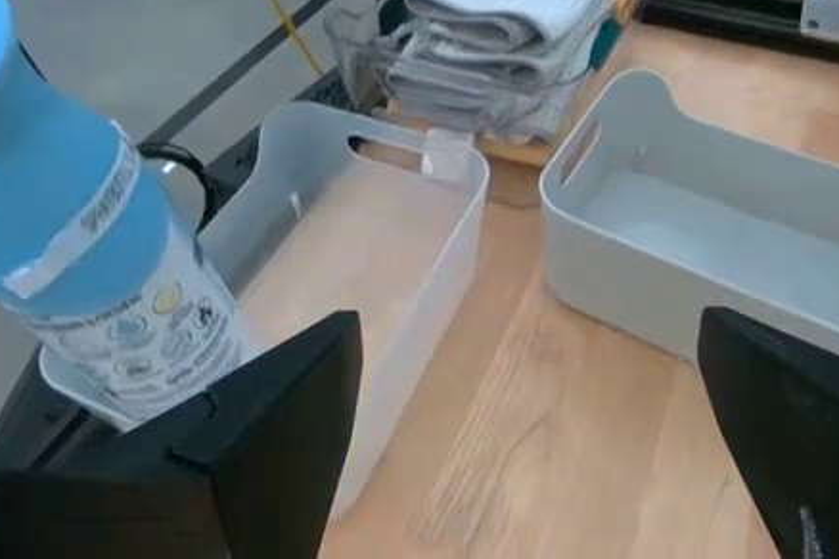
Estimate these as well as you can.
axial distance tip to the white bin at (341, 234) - 273mm
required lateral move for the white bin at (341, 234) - left
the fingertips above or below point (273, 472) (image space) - above
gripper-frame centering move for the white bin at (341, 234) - 92mm left and 88mm down
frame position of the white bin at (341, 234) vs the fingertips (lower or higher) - higher
